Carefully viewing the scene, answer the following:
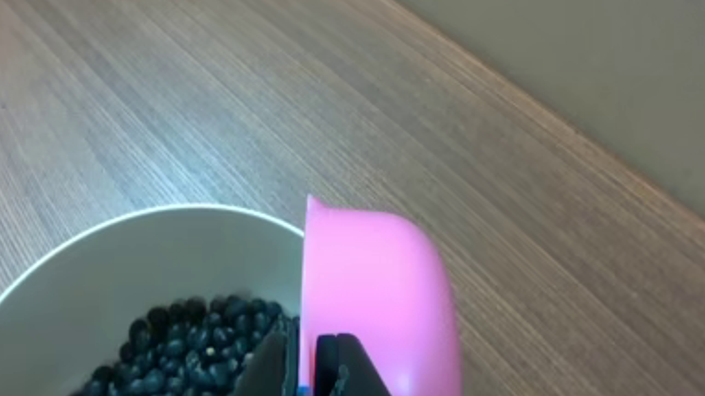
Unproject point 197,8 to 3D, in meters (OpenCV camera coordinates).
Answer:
(-0.133, -0.164, 0.496)

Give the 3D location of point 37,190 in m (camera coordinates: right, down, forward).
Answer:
(-0.209, -0.005, 0.384)

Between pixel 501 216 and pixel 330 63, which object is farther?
pixel 330 63

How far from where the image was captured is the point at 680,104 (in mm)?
361

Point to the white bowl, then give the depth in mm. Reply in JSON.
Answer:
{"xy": [26, 312], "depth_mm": 240}

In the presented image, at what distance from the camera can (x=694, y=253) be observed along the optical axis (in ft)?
1.228

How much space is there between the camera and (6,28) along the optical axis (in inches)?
18.72

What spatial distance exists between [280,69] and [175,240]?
22.4 cm

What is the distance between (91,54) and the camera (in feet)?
1.511

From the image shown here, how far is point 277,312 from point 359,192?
0.425 feet

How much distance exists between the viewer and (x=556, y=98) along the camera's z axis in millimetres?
432

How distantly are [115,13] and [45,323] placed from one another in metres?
0.329

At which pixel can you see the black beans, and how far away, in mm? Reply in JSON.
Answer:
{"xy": [164, 367], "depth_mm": 268}

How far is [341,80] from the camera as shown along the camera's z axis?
450 mm

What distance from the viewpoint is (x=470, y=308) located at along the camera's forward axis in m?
0.349

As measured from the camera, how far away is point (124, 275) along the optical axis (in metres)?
0.269

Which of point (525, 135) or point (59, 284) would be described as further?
point (525, 135)

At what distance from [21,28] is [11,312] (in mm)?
338
